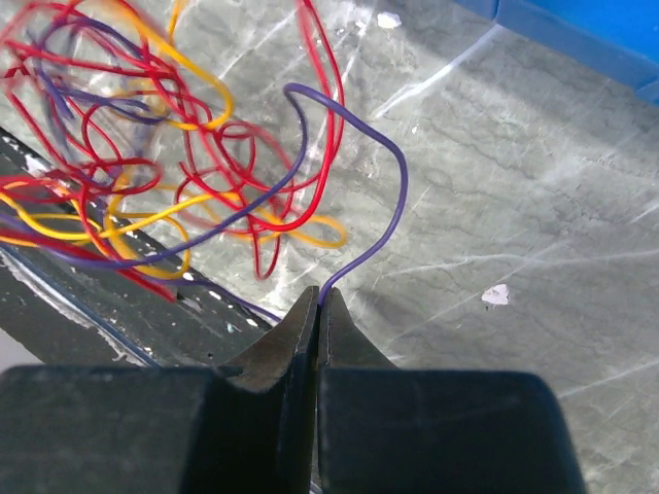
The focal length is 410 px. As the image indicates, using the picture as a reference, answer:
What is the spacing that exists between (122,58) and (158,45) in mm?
21

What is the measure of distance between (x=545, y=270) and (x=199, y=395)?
141mm

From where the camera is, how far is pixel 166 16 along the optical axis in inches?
6.48

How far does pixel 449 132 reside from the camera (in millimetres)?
142

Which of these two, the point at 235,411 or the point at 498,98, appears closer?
the point at 235,411

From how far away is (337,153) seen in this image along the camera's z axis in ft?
0.516

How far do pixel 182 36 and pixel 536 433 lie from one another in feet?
0.607

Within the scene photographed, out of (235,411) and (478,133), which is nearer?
(235,411)

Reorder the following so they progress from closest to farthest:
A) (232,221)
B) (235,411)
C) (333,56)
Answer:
(235,411) < (333,56) < (232,221)

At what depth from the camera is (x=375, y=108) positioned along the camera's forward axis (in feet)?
0.486

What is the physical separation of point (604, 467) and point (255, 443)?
16.8cm

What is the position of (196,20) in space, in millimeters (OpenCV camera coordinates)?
(-57, -90, 161)

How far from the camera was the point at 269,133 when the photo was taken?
164mm

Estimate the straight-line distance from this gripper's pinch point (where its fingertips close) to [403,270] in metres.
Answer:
0.035

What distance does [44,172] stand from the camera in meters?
0.209

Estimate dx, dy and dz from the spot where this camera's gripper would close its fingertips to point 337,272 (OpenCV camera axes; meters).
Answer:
(0.005, -0.007, 0.022)

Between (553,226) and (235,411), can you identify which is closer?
(235,411)

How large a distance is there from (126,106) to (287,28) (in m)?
0.086

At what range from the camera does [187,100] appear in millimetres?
171

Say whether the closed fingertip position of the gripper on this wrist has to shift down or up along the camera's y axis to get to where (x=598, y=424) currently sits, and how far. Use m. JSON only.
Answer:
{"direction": "down", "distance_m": 0.050}

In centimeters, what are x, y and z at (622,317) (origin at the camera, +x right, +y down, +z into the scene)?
(10.0, 2.5, 14.0)

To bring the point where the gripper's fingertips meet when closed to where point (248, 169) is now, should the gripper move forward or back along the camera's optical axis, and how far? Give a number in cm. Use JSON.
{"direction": "forward", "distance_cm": 2.2}

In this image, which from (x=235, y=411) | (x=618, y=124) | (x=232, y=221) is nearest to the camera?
(x=235, y=411)

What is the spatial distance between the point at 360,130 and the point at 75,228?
16.3 cm

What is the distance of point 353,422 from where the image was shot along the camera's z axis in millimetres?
31

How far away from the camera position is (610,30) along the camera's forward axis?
0.252ft

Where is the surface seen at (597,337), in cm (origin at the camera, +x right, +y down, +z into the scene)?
(9.4, 3.3, 14.5)
